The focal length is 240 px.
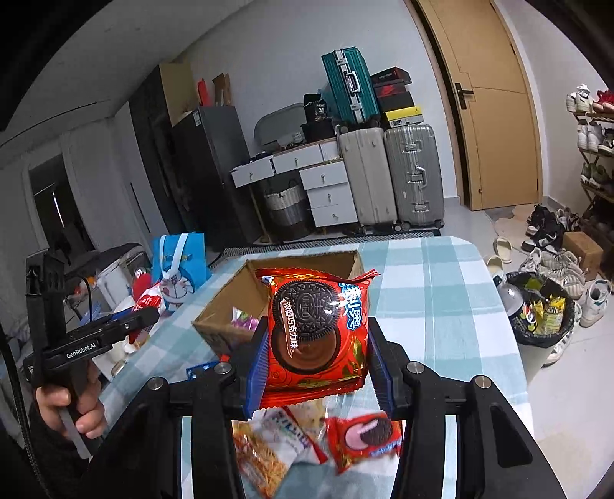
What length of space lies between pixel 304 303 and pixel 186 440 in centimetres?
36.6

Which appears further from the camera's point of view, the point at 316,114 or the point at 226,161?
the point at 226,161

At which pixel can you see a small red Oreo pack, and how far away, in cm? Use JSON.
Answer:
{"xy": [365, 438], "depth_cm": 20.1}

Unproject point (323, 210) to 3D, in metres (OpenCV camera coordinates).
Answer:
(0.048, -0.499, 2.110)

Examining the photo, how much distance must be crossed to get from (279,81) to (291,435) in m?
3.037

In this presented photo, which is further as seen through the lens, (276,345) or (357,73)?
(357,73)

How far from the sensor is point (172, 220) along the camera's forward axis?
319.3 centimetres

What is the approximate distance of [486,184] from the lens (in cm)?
179.8

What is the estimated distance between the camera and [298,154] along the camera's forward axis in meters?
1.892

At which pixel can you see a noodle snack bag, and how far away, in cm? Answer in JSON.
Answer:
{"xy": [265, 449], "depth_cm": 17.1}

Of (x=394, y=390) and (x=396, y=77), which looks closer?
(x=394, y=390)

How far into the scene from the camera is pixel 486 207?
189.7 centimetres

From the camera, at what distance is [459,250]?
20.17 inches

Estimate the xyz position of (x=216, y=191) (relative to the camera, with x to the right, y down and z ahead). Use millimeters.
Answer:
(-1222, -887, 2541)

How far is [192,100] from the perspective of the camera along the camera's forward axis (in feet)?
7.772

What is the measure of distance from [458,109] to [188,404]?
248.3 centimetres

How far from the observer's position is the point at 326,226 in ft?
7.378

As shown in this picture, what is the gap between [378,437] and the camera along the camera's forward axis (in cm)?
19.7

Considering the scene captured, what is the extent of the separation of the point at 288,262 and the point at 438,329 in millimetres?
283
